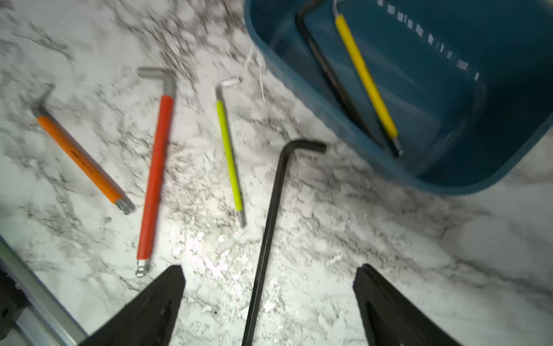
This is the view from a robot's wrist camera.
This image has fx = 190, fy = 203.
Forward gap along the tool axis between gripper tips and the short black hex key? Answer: 14.0 centimeters
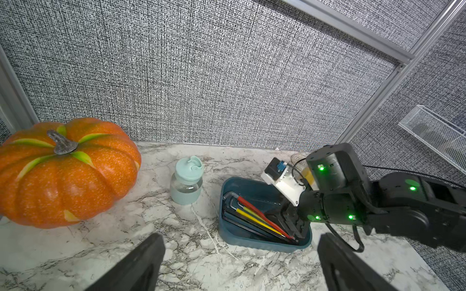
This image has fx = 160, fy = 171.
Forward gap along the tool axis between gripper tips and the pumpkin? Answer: 17.2 centimeters
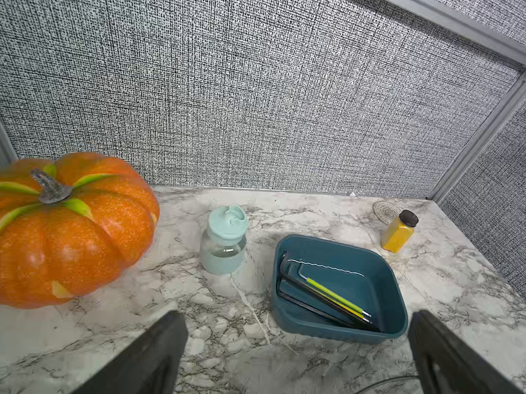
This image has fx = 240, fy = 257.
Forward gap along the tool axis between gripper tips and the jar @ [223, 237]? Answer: 23.9 centimeters
